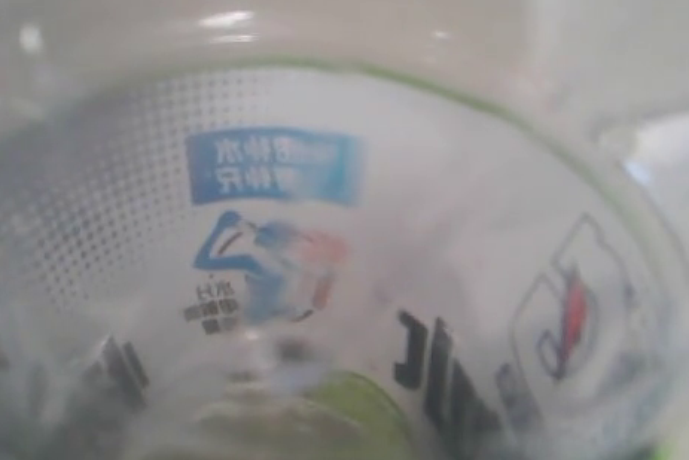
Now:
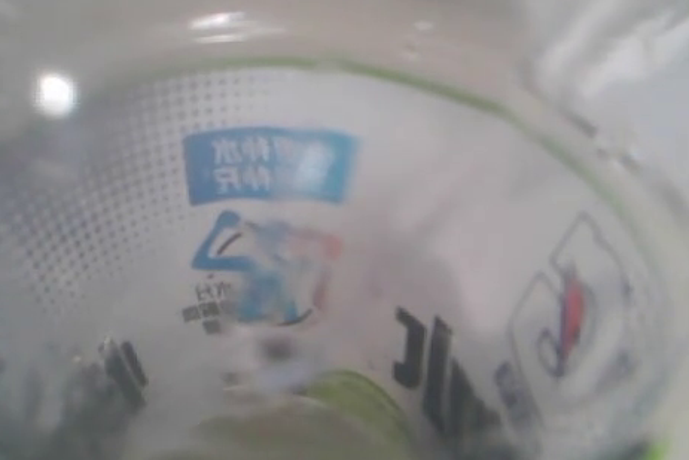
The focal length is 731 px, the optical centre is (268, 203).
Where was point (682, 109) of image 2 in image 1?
out of view
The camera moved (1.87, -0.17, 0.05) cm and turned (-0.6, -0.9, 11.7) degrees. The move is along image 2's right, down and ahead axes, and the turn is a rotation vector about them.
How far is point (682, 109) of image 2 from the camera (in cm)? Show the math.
Same point in image 1: out of view, so can't triangulate
Depth ≈ 29.6 cm
